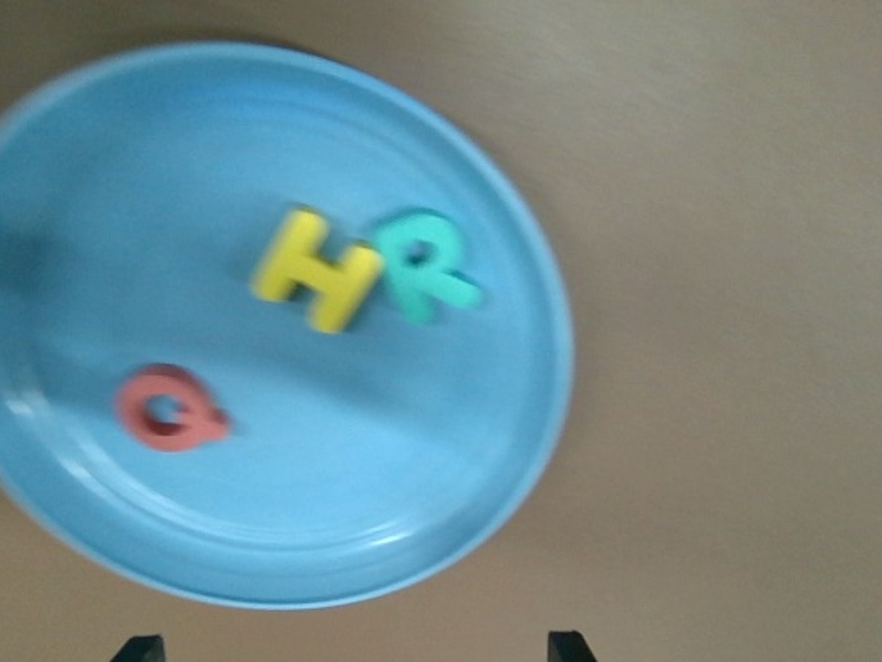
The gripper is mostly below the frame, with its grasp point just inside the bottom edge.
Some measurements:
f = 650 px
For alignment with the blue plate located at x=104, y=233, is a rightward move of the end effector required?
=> Nope
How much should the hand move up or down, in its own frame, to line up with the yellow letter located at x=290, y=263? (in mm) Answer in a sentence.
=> You'd move 98 mm up.
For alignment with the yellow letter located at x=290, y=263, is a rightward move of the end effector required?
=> Nope
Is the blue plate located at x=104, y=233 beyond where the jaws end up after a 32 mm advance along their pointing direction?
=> Yep
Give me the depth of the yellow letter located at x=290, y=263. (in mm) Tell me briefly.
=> Estimated at 199 mm.
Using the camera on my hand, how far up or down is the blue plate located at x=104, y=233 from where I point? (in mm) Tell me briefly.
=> 108 mm up relative to the gripper axis.
